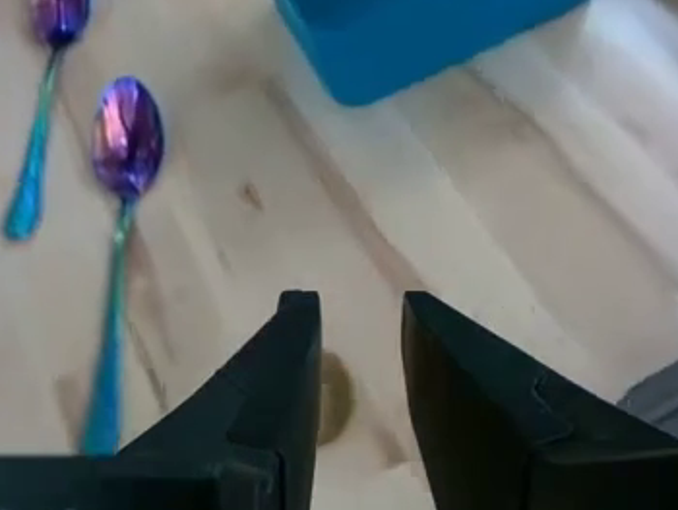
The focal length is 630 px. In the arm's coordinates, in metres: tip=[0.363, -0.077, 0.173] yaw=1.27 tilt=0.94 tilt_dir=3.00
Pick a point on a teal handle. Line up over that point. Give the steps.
Teal handle: pixel (22, 220)
Spot straight below the gripper: (432, 486)
Offset right in the picture ≈ -0.212 m
Offset up in the picture ≈ 0.140 m
Picture right, in the arm's axes = (cos(yaw), sin(yaw)) = (cos(1.27), sin(1.27)) = (0.296, 0.955)
Picture up, in the arm's axes = (-sin(yaw), cos(yaw)) = (-0.955, 0.296)
Move = offset right × picture right + offset up × picture up = -0.212 × (0.296, 0.955) + 0.140 × (-0.955, 0.296) = (-0.196, -0.161) m
Target = tip + move = (0.363, -0.077) + (-0.196, -0.161) = (0.167, -0.238) m
Distance to move = √((-0.196)² + (-0.161)²) = 0.254 m
Lined up to begin with (within 0.02 m)? 0.254 ≥ 0.02, so no
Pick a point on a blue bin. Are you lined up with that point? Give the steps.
Blue bin: pixel (392, 18)
Spot straight below the gripper: (432, 486)
Offset right in the picture ≈ 0.004 m
Offset up in the picture ≈ 0.197 m
Picture right, in the arm's axes = (cos(yaw), sin(yaw)) = (cos(1.27), sin(1.27)) = (0.296, 0.955)
Picture up, in the arm's axes = (-sin(yaw), cos(yaw)) = (-0.955, 0.296)
Move = offset right × picture right + offset up × picture up = 0.004 × (0.296, 0.955) + 0.197 × (-0.955, 0.296) = (-0.187, 0.062) m
Target = tip + move = (0.363, -0.077) + (-0.187, 0.062) = (0.176, -0.015) m
Distance to move = √((-0.187)² + 0.062²) = 0.197 m
Lined up (within 0.02 m)? 0.197 ≥ 0.02, so no
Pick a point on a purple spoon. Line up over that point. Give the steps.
Purple spoon: pixel (126, 156)
Spot straight below the gripper: (432, 486)
Offset right in the picture ≈ -0.143 m
Offset up in the picture ≈ 0.162 m
Picture right, in the arm's axes = (cos(yaw), sin(yaw)) = (cos(1.27), sin(1.27)) = (0.296, 0.955)
Picture up, in the arm's axes = (-sin(yaw), cos(yaw)) = (-0.955, 0.296)
Move = offset right × picture right + offset up × picture up = -0.143 × (0.296, 0.955) + 0.162 × (-0.955, 0.296) = (-0.197, -0.089) m
Target = tip + move = (0.363, -0.077) + (-0.197, -0.089) = (0.166, -0.166) m
Distance to move = √((-0.197)² + (-0.089)²) = 0.216 m
Lined up to begin with (within 0.02 m)? 0.216 ≥ 0.02, so no
